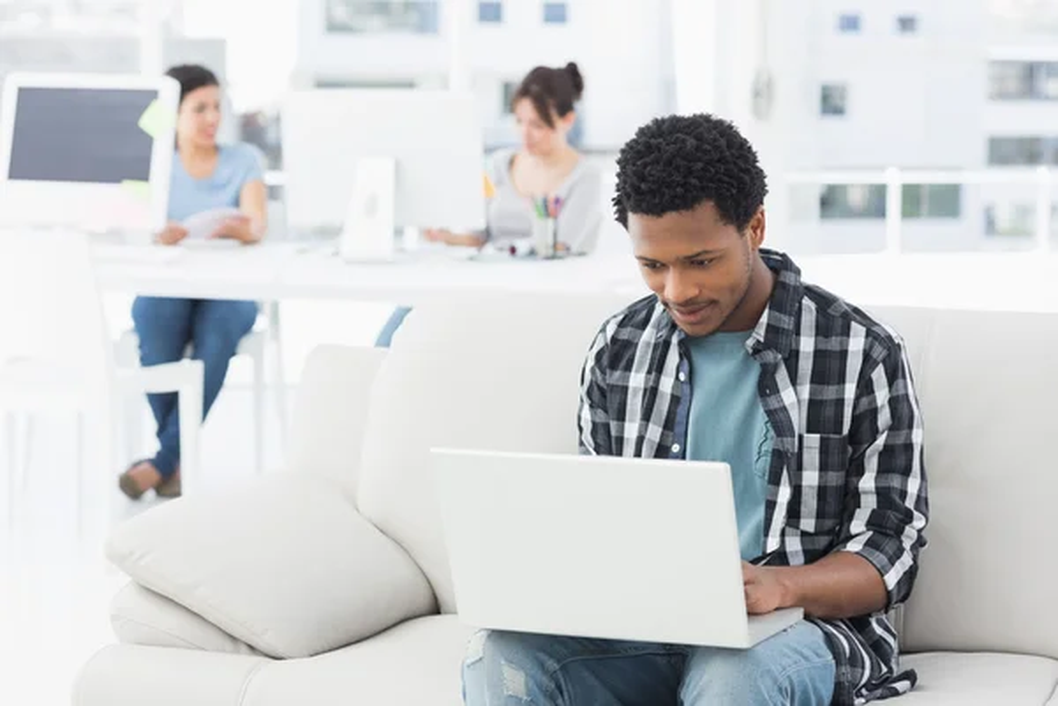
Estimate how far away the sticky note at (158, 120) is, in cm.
421.1
